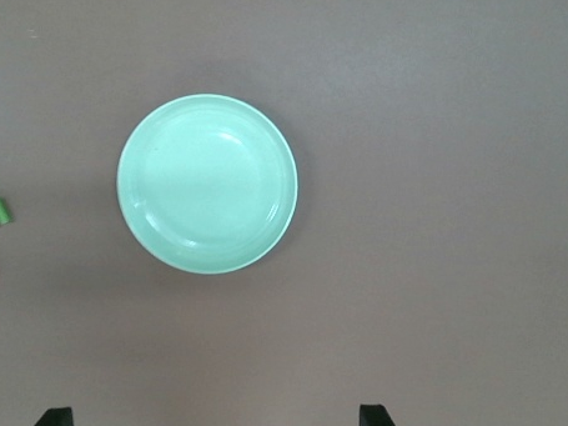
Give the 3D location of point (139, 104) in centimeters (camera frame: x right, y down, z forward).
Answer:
(-16.2, -12.1, 53.5)

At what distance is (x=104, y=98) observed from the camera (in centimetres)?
53.2

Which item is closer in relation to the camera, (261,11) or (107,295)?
(261,11)

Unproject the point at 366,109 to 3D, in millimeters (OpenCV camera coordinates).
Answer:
(90, -114, 548)

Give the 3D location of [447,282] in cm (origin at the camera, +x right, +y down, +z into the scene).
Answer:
(19.5, 8.4, 58.9)

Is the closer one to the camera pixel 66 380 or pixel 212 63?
pixel 212 63

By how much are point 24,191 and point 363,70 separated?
41.1 centimetres

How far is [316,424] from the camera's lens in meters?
0.616

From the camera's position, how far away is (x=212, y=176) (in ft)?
1.808

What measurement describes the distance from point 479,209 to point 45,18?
1.738 feet

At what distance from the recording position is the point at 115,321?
57.9cm

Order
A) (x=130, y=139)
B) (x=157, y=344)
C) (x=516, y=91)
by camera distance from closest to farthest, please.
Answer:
(x=130, y=139) < (x=516, y=91) < (x=157, y=344)

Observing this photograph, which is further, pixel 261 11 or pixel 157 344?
pixel 157 344

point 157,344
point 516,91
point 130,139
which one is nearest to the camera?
point 130,139

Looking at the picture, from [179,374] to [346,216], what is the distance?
0.287 m

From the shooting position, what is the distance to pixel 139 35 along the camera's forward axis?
0.522m

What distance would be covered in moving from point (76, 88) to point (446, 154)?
0.420 meters

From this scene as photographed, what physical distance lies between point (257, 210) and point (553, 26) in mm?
371

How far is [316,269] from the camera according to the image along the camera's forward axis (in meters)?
0.579

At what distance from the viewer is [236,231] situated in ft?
1.846

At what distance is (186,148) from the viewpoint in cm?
54.4

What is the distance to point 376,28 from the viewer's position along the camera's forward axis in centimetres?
53.3

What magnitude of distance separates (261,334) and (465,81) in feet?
1.216
